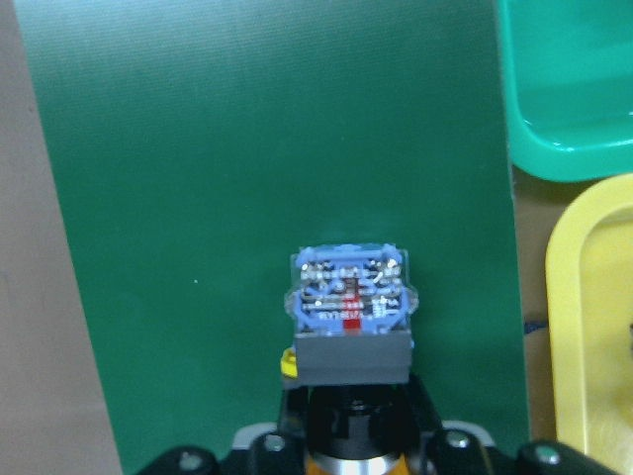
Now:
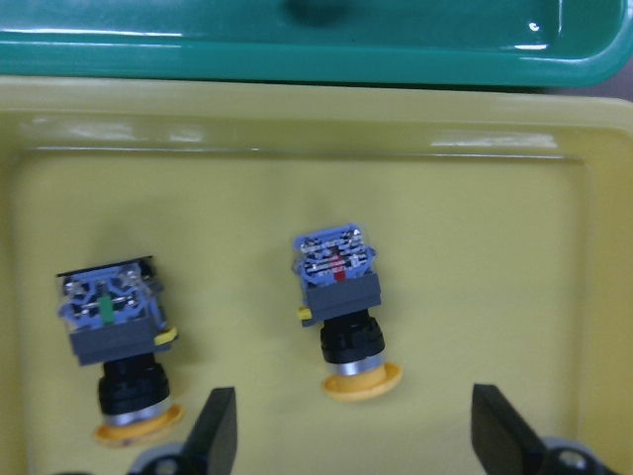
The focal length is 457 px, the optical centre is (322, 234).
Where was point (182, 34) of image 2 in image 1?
out of view
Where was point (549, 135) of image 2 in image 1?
out of view
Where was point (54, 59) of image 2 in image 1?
out of view
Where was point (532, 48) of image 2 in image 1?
out of view
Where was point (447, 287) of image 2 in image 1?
out of view
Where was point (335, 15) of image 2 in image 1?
out of view
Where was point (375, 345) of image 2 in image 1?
moved
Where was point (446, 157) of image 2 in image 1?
out of view
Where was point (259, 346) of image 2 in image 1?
out of view
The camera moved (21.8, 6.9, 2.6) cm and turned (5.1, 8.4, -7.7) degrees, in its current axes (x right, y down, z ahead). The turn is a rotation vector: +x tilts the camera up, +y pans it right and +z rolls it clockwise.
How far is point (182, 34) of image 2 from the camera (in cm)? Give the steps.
In image 1: out of view, so can't triangulate
Depth ≈ 21.2 cm
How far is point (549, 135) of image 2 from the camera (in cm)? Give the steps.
In image 1: out of view, so can't triangulate
Depth ≈ 21.0 cm
